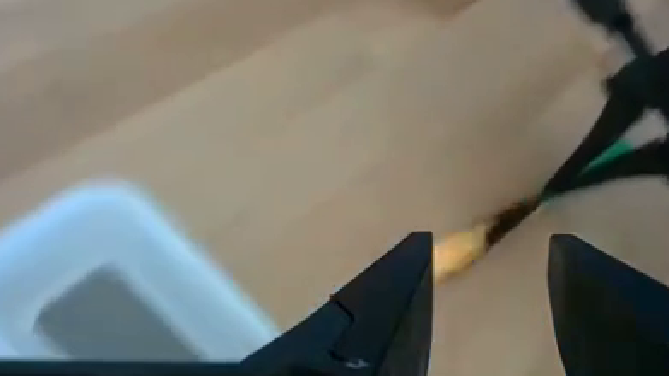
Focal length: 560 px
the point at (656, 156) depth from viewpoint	10.8in
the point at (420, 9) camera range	14.7in
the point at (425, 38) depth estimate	14.3in
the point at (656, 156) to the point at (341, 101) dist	7.0in
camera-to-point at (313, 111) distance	12.6in
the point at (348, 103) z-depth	12.9in
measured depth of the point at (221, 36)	12.7in
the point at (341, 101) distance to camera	12.9in
